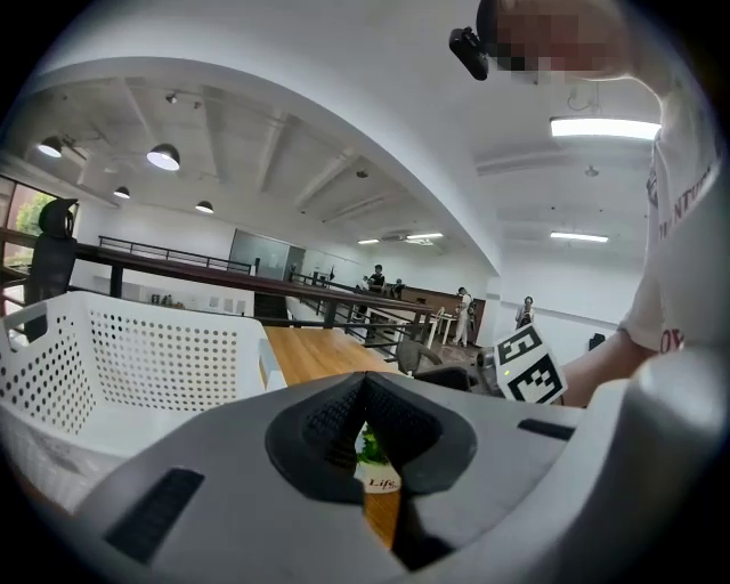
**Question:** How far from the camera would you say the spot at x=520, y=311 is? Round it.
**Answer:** From where the picture was taken, the spot at x=520, y=311 is about 3.2m away.

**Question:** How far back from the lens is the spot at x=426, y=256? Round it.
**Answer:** The z-distance from the camera to the spot at x=426, y=256 is 5.7m.

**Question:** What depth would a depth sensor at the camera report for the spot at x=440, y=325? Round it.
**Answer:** The distance from the camera to the spot at x=440, y=325 is 4.4m.

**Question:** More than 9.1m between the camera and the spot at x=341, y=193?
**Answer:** no

